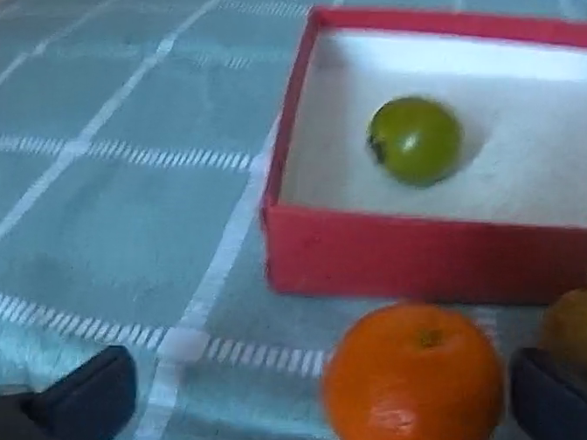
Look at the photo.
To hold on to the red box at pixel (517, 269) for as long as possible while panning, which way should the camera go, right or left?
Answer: Right
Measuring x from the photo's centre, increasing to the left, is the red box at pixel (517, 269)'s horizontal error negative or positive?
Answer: Negative
